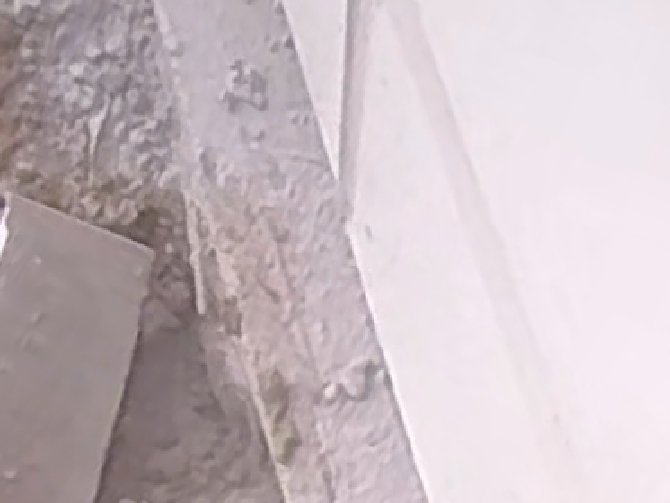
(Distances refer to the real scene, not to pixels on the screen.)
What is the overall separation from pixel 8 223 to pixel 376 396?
0.19 meters

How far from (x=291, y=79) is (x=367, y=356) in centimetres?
13.7

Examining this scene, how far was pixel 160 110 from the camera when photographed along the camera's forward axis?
0.61 metres

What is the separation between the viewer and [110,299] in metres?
0.57

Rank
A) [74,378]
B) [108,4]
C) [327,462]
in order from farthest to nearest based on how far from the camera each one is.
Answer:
[108,4], [74,378], [327,462]

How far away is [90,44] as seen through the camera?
62.8 centimetres

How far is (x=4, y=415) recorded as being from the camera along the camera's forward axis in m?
0.53

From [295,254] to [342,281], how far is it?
24 millimetres

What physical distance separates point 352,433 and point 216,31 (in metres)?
0.20

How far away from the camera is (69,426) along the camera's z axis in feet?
1.80

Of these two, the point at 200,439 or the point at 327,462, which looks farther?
the point at 200,439

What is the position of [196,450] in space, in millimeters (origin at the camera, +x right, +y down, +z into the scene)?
(-64, 92, 568)

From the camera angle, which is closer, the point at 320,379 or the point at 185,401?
the point at 320,379

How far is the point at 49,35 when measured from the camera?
0.63m

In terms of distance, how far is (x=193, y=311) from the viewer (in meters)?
0.59

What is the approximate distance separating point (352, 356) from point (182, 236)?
0.13 metres

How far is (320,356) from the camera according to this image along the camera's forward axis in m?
0.50

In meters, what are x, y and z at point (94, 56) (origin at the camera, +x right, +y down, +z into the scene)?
(-0.123, -0.100, 0.625)

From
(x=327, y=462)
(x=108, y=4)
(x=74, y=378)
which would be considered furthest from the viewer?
(x=108, y=4)

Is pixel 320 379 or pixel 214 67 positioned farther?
pixel 214 67

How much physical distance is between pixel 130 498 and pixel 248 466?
0.186ft

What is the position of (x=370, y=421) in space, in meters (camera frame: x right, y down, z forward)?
(0.014, 0.067, 0.490)

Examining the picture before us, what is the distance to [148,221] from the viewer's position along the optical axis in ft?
1.93
